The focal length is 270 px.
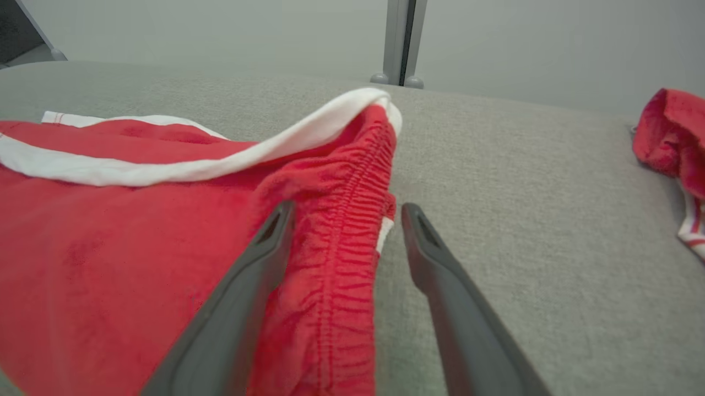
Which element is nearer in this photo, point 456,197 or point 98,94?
point 456,197

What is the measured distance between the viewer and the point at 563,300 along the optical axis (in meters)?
0.119

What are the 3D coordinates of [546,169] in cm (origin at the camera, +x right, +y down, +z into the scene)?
(13.2, -1.6, 18.0)

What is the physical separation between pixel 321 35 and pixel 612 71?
0.513m

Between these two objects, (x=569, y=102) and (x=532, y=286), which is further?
(x=569, y=102)

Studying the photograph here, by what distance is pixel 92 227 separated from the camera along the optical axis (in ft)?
0.395

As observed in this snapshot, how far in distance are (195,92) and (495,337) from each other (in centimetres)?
30.0

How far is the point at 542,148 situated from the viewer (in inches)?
7.82

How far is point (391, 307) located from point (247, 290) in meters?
0.070

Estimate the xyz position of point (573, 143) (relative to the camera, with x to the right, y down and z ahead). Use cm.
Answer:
(17.4, -3.9, 20.6)

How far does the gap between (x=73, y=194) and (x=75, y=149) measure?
49 millimetres

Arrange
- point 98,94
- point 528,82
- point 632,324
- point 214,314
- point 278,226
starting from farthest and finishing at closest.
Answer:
point 528,82 > point 98,94 > point 632,324 > point 278,226 > point 214,314

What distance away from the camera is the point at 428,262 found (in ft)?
0.262

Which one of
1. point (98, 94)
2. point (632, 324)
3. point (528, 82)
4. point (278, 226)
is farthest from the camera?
point (528, 82)

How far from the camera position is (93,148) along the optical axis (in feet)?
0.542

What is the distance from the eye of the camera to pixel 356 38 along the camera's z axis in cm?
51.0

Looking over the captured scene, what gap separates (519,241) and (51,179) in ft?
0.871

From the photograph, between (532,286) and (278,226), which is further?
(532,286)

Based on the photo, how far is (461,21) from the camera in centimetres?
45.0

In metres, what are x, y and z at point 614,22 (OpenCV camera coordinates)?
(0.404, -0.260, 0.388)

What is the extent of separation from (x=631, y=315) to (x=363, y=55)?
0.538 meters

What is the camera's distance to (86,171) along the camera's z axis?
145 millimetres

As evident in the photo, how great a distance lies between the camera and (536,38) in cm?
43.6
